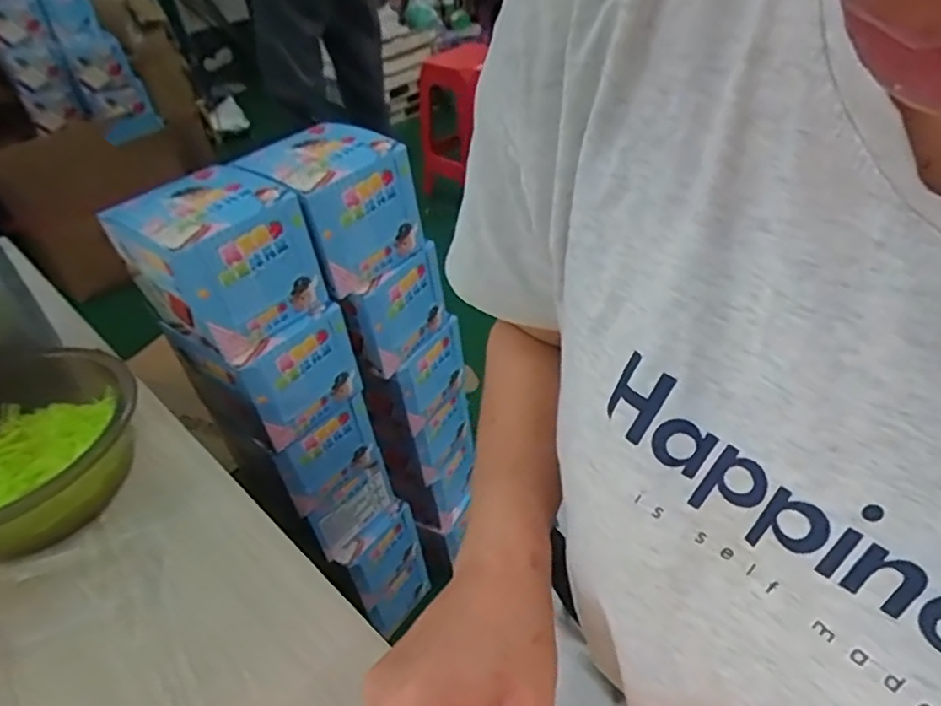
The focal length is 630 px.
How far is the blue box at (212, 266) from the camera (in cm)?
69.2
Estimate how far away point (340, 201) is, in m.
0.694
